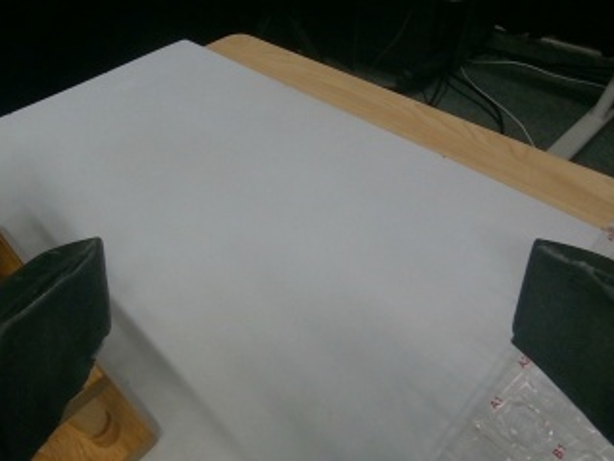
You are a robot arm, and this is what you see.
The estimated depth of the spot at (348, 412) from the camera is 23.6 cm.
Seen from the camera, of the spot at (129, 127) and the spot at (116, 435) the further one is the spot at (129, 127).
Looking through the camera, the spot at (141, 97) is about 46.8 cm away.
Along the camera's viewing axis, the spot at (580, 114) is 159.0 cm out.
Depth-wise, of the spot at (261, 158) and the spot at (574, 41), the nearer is the spot at (261, 158).
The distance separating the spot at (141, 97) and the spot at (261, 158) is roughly 19.1 cm.
